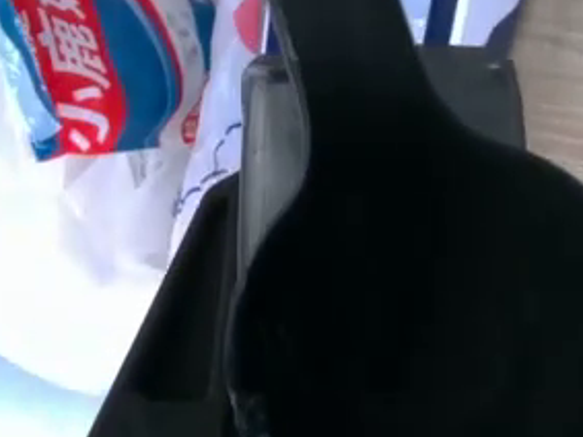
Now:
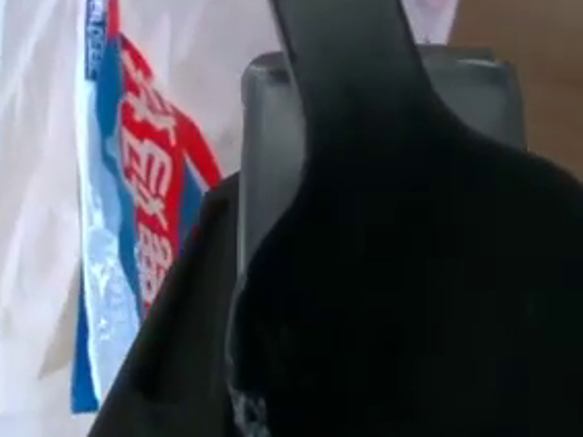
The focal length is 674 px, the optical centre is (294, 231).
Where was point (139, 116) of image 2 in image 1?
out of view
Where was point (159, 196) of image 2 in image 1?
out of view
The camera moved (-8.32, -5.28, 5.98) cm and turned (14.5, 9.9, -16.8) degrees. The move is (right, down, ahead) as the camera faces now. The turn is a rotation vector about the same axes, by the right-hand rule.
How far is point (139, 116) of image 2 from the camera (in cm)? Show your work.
In image 1: out of view, so can't triangulate
Depth ≈ 24.6 cm
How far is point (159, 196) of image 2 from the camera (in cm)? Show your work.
In image 1: out of view, so can't triangulate
Depth ≈ 25.3 cm
